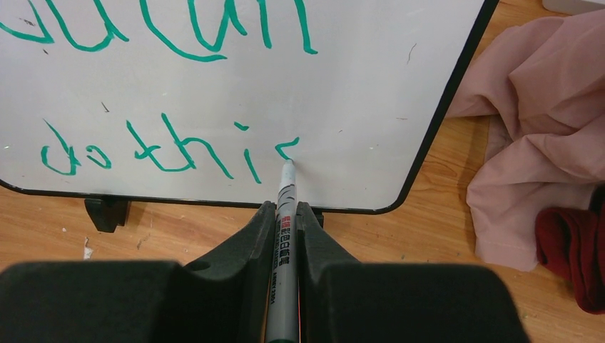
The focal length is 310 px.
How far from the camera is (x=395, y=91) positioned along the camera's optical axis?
155mm

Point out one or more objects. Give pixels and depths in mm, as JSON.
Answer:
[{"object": "marker", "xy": [287, 185], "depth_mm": 164}]

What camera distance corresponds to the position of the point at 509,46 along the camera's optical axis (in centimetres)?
23.5

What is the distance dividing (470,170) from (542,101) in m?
0.082

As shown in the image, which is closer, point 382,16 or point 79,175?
point 382,16

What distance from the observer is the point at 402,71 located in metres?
0.147

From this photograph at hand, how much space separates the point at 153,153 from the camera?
0.195 metres

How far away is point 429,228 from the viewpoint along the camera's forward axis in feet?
0.829

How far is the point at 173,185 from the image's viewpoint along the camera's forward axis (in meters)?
0.215

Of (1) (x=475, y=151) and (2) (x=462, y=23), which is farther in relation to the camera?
(1) (x=475, y=151)

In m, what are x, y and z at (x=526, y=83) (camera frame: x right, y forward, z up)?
(0.154, 0.206, 0.058)

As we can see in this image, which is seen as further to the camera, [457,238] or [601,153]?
[457,238]

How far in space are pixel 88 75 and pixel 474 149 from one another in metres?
0.288

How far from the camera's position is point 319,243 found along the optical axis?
0.309ft

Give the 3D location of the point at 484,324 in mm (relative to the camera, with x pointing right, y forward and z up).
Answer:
(18, 30, -15)

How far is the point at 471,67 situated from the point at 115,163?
0.275 meters

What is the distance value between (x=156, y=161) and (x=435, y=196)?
0.716 ft

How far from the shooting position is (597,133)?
0.578 ft
